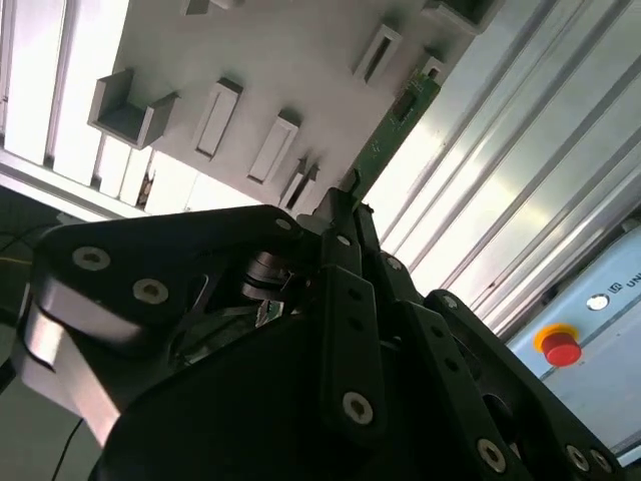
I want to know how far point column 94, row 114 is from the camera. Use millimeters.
258 millimeters.
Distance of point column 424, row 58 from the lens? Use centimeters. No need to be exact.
26 centimeters.
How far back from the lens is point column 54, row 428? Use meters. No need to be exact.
1.43 meters.
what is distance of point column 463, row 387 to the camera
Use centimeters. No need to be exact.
8 centimeters.
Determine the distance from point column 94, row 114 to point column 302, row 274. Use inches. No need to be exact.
9 inches.
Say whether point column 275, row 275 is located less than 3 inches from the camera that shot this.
No.
